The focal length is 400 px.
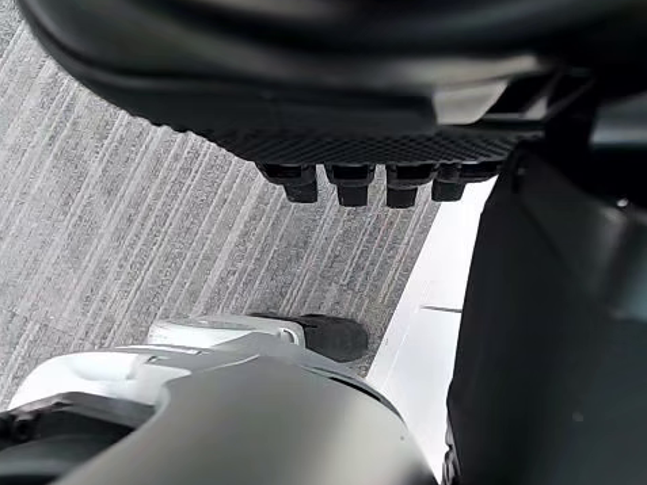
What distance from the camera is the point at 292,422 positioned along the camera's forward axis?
0.259 feet

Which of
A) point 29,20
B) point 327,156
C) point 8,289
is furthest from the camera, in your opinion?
point 8,289

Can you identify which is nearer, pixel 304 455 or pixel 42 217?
pixel 304 455

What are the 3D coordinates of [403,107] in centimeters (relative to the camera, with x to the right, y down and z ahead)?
(1.1, -1.8, 5.4)

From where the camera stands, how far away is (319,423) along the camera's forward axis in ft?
0.261

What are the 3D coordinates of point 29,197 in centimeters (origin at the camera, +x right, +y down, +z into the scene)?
(-39.7, -6.0, 59.5)

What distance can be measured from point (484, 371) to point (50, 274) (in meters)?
0.663

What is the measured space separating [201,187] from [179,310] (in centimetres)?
18.2

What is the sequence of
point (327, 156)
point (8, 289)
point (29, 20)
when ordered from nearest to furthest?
point (29, 20), point (327, 156), point (8, 289)

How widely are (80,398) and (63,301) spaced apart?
52.1 cm

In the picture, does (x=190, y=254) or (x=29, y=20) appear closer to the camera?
(x=29, y=20)

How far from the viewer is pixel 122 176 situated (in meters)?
0.606

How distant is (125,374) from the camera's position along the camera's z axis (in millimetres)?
171

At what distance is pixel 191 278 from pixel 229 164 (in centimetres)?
17.6

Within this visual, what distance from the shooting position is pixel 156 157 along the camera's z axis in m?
0.611

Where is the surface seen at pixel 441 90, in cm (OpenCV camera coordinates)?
(1.5, -1.9, 5.1)

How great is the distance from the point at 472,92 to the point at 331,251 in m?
0.577

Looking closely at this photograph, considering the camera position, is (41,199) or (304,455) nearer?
(304,455)

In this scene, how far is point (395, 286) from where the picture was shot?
636 millimetres

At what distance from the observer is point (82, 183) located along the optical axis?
0.602 m

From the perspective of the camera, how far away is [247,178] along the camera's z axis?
620 millimetres

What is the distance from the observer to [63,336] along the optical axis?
1.910 ft

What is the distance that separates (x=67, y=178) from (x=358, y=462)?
2.137 feet
